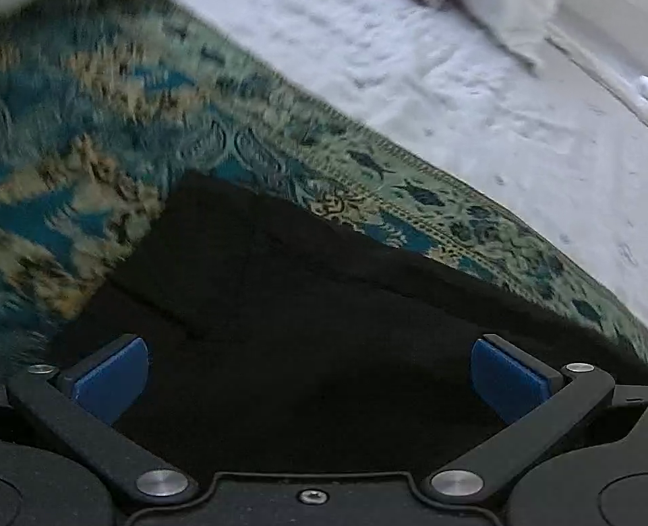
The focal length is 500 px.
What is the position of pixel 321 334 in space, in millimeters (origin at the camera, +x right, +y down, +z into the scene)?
(-1, 38, 268)

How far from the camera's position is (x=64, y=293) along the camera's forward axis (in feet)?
0.781

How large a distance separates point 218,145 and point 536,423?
314mm

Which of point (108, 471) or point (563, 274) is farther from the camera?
point (563, 274)

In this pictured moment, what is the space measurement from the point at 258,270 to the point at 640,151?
0.747 meters

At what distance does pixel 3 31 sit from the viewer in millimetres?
334

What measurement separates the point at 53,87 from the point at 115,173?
0.334 ft

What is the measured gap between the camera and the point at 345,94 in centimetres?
45.1

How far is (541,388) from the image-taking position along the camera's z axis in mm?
101

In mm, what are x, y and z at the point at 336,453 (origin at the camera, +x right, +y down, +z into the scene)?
(6, 92, 230)

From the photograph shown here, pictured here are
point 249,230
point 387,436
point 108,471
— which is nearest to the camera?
point 108,471

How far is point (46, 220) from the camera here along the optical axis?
0.841 feet

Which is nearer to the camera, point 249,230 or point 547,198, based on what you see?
point 249,230

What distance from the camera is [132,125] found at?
0.325m

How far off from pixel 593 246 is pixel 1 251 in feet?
1.647

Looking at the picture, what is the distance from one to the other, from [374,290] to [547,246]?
21.3cm

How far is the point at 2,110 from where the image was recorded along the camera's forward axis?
0.288 m

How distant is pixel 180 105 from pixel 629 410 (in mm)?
354

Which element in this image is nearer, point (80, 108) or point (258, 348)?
point (258, 348)

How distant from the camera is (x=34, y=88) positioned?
0.311 meters

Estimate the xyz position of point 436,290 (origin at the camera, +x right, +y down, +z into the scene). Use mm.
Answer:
(70, 18, 310)

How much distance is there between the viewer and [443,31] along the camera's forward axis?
0.664 metres

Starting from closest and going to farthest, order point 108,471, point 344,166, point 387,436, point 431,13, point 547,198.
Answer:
point 108,471 → point 387,436 → point 344,166 → point 547,198 → point 431,13
